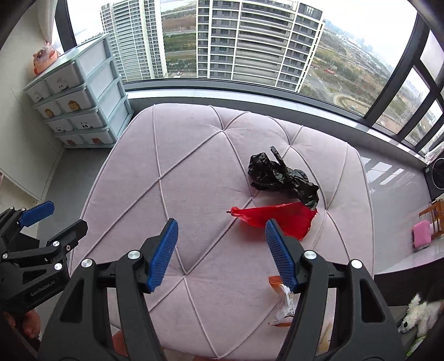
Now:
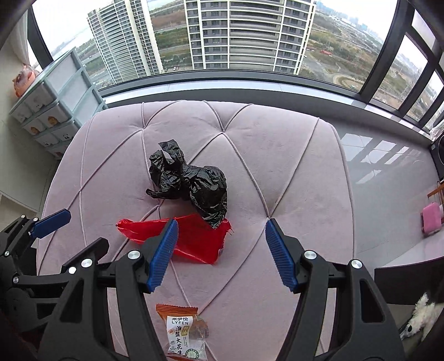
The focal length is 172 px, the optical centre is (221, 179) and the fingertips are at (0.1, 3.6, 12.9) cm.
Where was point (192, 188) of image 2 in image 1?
[294, 184]
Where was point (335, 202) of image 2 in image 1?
[364, 205]
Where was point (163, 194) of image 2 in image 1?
[269, 187]
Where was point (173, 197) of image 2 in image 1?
[274, 190]
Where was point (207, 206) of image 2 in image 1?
[306, 196]
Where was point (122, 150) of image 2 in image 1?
[209, 146]
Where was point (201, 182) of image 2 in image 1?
[300, 179]
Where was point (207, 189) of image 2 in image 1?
[306, 185]
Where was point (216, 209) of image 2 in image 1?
[312, 198]
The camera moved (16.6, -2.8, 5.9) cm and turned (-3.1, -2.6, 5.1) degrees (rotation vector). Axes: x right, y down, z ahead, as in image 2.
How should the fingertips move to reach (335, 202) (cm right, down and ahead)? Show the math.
Same point in image 1: (364, 205)
Lens distortion: too large to triangulate
Estimated depth ≈ 22.5 cm
Right of the camera ≈ 18.1 cm
Down from the camera ≈ 3.7 cm
From the fingertips = (right, down, depth) − fingertips = (18.1, 3.7, 22.5) − (0.1, 3.6, 12.9) = (18.0, 0.1, 9.6) cm
Between the fingers? no
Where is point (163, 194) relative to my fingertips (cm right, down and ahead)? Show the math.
Same point in image 1: (269, 187)
Lens distortion: small
Corrected for the turn = (269, 187) rotated by (3.1, 2.6, -5.1) degrees = (278, 173)
Shift in x = 278 − 163 = 115 px
Pixels from centre = 278 − 221 = 57 px
Depth = (focal length × move right − pixels from centre × move ahead) / shift = (172 × 16.6 − 57 × 5.9) / 115 = (2855.2 − 336.3) / 115 = 2518.9 / 115 = 21.9 cm
Right of the camera ≈ -7.7 cm
Down from the camera ≈ 2.0 cm
From the fingertips = (right, down, depth) − fingertips = (-7.7, 2.0, 21.9) − (0.1, 3.6, 12.9) = (-7.8, -1.6, 9.0) cm
Between the fingers? no
